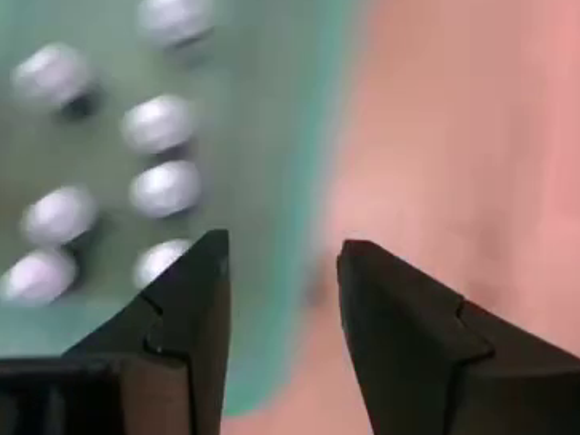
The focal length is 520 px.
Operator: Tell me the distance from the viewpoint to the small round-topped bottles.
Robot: 18.9 centimetres.
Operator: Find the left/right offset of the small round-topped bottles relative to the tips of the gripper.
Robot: Left 4.2 centimetres.
